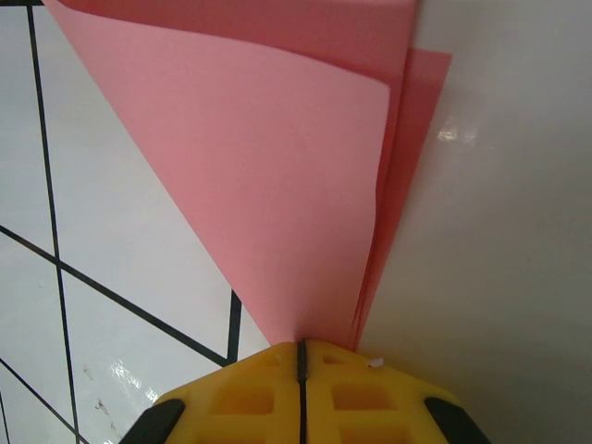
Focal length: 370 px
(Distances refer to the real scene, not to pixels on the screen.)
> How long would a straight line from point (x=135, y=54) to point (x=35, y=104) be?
66 mm
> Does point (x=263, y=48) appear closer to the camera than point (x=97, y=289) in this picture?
yes
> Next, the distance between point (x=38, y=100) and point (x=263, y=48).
106 mm
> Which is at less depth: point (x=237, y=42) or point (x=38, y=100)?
point (x=237, y=42)
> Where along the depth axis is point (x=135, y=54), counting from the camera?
101 mm
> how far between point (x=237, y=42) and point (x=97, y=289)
112 mm
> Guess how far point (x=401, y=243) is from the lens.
74 mm
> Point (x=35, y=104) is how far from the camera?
138 mm
